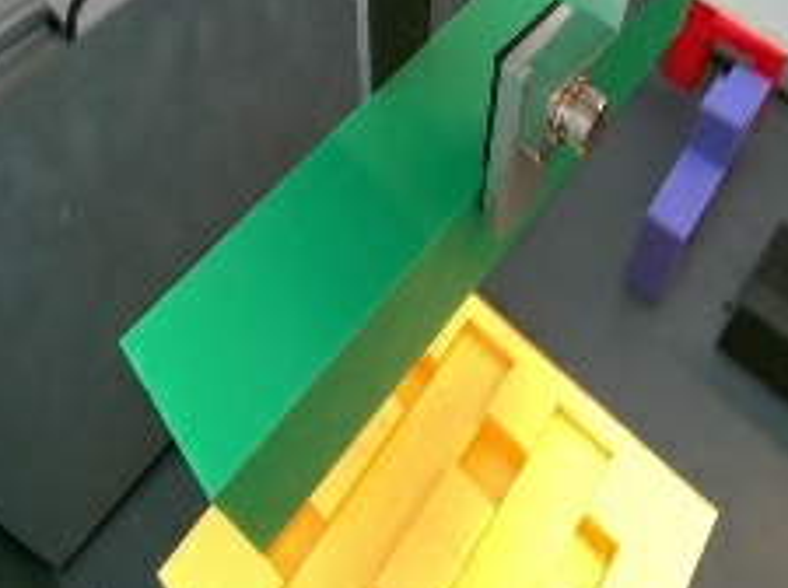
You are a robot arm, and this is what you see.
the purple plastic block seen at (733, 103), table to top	99 millimetres
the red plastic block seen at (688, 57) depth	521 millimetres
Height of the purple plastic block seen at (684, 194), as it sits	67 millimetres
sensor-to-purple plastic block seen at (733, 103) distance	389 millimetres
